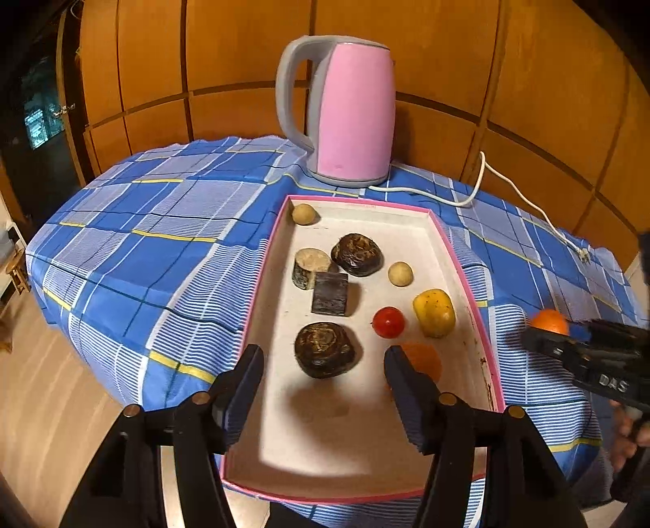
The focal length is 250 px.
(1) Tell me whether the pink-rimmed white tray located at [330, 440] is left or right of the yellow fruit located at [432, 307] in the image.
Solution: Left
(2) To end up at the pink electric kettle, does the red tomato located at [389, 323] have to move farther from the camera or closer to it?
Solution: Farther
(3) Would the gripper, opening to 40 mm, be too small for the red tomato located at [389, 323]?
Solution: Nope
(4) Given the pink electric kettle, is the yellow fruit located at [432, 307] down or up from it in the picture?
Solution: Down
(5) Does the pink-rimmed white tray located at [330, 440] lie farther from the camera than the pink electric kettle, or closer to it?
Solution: Closer
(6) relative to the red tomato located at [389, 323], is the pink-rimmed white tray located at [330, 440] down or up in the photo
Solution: Down
